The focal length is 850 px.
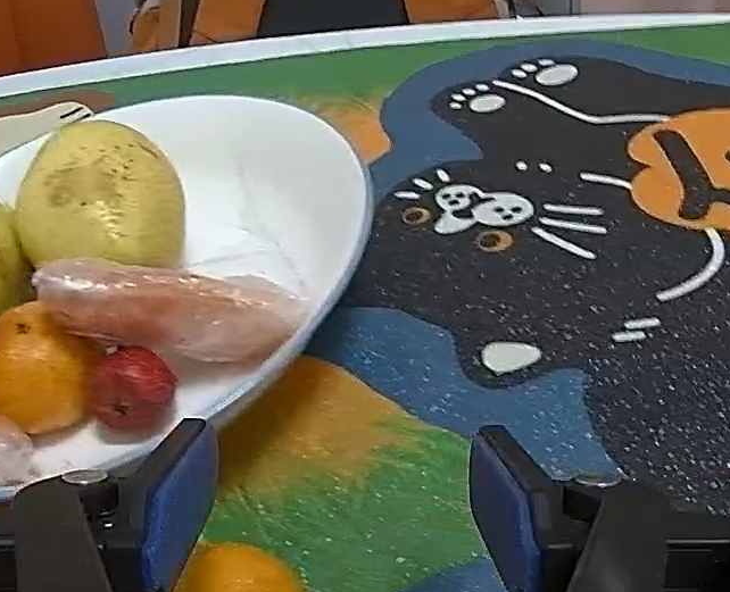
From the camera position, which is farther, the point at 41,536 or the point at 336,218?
the point at 336,218

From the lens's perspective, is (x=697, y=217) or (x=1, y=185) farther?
(x=1, y=185)

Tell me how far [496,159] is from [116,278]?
0.557 ft

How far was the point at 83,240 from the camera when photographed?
26.0cm

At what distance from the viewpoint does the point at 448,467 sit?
22.9 centimetres

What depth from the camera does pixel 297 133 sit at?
1.011ft

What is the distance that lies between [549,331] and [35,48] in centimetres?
97.4

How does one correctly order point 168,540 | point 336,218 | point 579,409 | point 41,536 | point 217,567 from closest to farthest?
point 41,536
point 168,540
point 217,567
point 579,409
point 336,218

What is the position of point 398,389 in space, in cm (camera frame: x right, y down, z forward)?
(1.0, 2.8, 25.4)

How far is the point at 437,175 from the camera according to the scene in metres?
0.336

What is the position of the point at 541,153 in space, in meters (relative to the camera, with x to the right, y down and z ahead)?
(0.071, -0.057, 0.334)

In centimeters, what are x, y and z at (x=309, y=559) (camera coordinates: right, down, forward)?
(-1.4, 6.9, 21.5)

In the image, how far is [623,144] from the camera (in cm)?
32.6

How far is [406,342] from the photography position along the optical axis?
0.270 metres

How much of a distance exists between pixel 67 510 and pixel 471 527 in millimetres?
142

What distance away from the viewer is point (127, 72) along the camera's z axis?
1.605ft

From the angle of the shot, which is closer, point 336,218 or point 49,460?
point 49,460

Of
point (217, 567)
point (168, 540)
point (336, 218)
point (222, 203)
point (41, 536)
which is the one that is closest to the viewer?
point (41, 536)

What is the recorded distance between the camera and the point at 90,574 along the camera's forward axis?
0.250 ft

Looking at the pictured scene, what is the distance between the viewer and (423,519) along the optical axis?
0.714 ft

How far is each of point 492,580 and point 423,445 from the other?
1.92 inches

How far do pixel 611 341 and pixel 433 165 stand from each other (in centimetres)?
12.3

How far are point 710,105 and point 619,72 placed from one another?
0.052 metres
